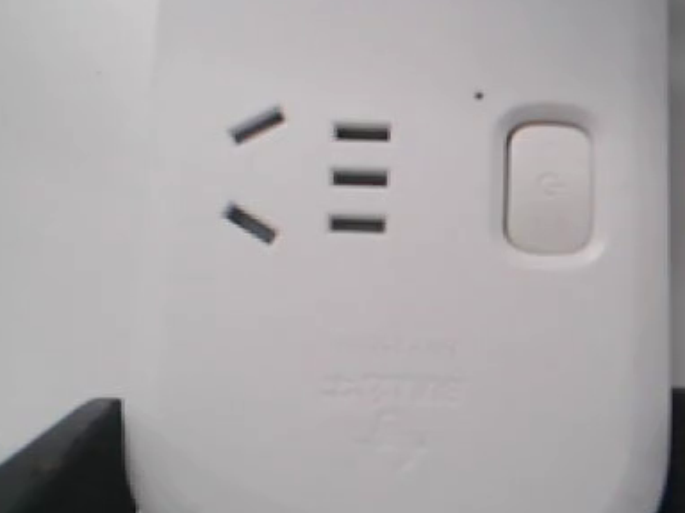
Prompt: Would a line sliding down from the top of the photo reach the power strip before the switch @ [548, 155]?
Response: no

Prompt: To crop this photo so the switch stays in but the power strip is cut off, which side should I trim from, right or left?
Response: left

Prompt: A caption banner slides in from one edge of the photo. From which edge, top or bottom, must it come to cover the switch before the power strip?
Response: top

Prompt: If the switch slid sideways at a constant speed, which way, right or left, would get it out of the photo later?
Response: left

